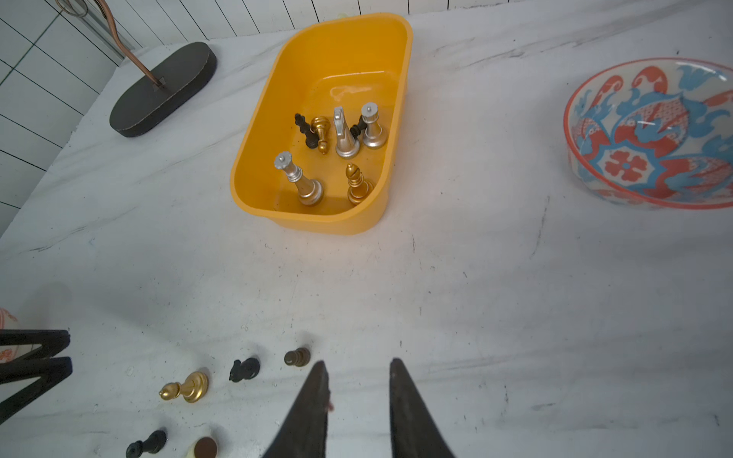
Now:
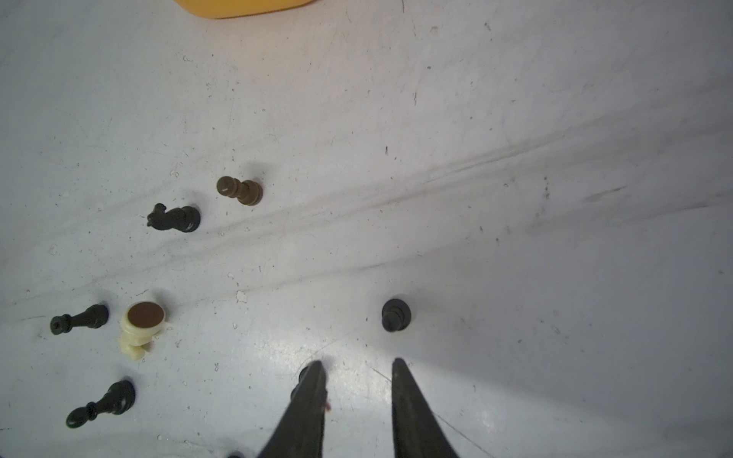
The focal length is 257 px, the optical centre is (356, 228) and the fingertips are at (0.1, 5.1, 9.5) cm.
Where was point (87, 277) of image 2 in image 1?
[154, 402]
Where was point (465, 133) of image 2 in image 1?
[453, 342]
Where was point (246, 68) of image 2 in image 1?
[308, 263]
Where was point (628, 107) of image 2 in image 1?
[552, 347]
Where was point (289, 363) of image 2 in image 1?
out of view
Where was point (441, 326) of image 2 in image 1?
out of view
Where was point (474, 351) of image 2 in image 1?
out of view
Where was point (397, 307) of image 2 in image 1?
out of view
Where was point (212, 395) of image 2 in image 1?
out of view
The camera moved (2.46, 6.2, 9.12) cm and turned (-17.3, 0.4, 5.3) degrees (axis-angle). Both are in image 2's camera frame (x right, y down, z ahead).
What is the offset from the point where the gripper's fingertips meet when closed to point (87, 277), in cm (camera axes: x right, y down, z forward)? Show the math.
In image 1: (154, 402)
Lens distortion: small
Corrected for the turn = (154, 402) rotated by (17.3, -0.4, -5.3) degrees = (192, 321)
Parallax in x = 192 - 87 = 105 px
Pixels from centre = 192 - 356 = -164 px
Depth = (focal length * move right - pixels from centre * move ahead) / parallax = (257 * 2.46 - (-164) * 9.12) / 105 = (632.22 - (-1495.68)) / 105 = 2127.9 / 105 = 20.3 cm
Right of the camera: about -21.2 cm
Down from the camera: about 3.6 cm
From the fingertips = (right, down, depth) - fingertips = (-21.2, 3.6, 20.3) - (0.1, 5.1, 9.5) = (-21.3, -1.5, 10.8) cm
If I closed now, would that point be between the fingertips? no
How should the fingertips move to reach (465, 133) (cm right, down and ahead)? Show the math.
In image 1: (453, 342)
Lens distortion: small, but non-square pixels can throw off triangulation
Depth: about 13.9 cm
Right of the camera: about 5.9 cm
Down from the camera: about -4.8 cm
From the fingertips = (right, down, depth) - fingertips = (5.9, -4.8, 13.9) - (0.1, 5.1, 9.5) = (5.8, -9.9, 4.4) cm
If I closed now, would that point be between the fingertips? no
